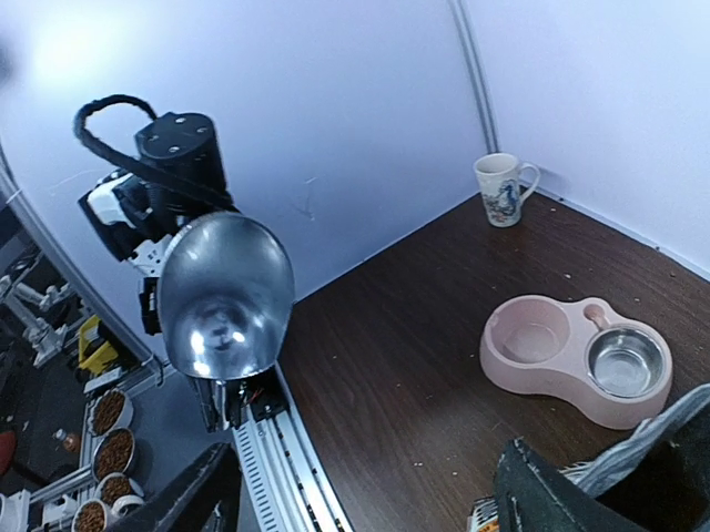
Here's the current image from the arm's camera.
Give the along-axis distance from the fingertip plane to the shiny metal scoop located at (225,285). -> 98 mm.
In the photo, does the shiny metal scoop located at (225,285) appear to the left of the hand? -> Yes.
